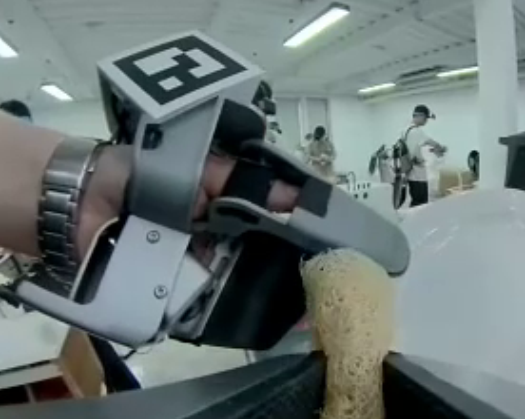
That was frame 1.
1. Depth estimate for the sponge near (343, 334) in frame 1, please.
0.3 ft
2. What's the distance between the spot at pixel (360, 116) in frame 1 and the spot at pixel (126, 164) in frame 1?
19.4 ft
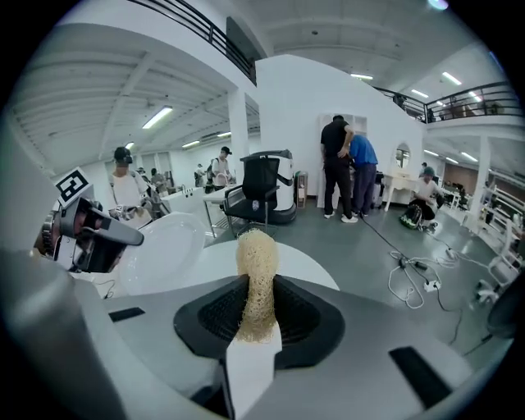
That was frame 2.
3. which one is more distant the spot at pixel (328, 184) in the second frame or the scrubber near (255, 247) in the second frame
The spot at pixel (328, 184) in the second frame
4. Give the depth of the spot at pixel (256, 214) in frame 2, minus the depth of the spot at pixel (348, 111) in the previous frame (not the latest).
-14.1 ft
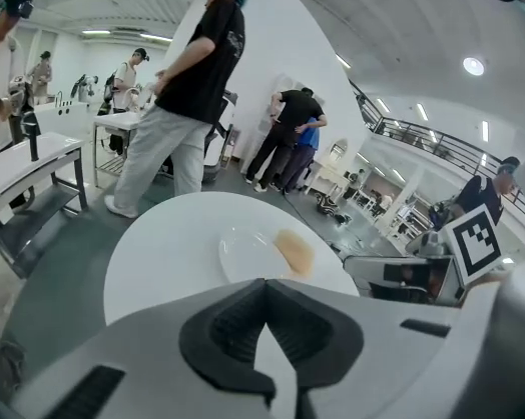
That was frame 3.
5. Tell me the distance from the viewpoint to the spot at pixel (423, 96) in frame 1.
14.6 ft
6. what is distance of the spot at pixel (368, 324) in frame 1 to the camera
0.3 ft
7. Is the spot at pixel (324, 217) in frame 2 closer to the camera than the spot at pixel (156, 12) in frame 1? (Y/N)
Y
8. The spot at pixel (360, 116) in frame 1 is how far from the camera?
17.7 ft
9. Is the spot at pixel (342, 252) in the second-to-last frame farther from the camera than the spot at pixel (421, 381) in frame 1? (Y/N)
Y
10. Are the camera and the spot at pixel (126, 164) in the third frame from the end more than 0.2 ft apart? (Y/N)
Y
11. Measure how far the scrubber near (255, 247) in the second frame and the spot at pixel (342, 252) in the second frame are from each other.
4.9 ft
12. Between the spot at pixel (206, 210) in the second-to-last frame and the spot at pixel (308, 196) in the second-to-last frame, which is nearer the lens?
The spot at pixel (206, 210) in the second-to-last frame
